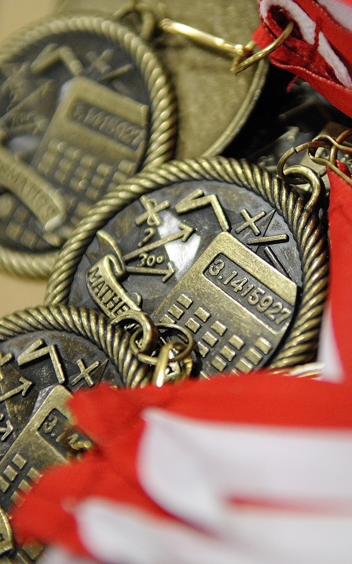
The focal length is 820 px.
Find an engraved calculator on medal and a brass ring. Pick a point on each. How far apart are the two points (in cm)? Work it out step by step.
Engraved calculator on medal: at (231, 306), depth ≈ 14.6 cm
Brass ring: at (303, 173), depth ≈ 15.0 cm
Offset across the image ≈ 2.7 cm
Depth offset = 15.0 - 14.6 = 0.4 cm
Distance = sqrt(offset across the image^2 + depth offset^2) = sqrt(2.7^2 + 0.4^2) = 2.7 cm
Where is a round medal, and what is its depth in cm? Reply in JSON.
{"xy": [206, 261], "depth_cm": 15.1}
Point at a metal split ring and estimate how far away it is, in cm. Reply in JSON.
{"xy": [155, 358], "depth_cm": 14.2}
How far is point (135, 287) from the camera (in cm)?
15.8
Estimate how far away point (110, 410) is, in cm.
11.8
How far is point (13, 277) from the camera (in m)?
0.19
